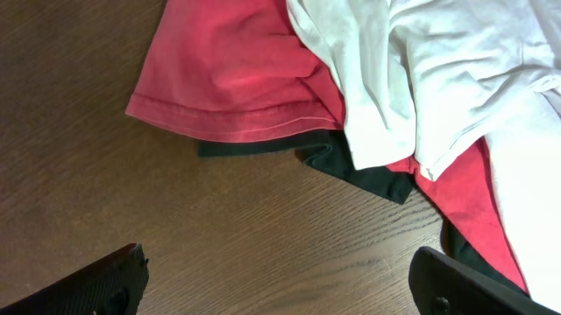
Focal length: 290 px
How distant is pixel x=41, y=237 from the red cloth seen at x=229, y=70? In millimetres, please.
I'd say 188 millimetres.

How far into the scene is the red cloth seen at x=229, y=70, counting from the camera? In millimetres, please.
Close to 191 millimetres.

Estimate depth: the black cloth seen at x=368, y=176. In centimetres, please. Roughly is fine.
20 centimetres or so.

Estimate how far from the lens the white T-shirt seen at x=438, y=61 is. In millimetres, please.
About 172 millimetres from the camera.

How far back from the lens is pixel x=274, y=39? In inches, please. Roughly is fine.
Somewhere near 7 inches.

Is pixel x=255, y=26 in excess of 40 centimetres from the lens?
no

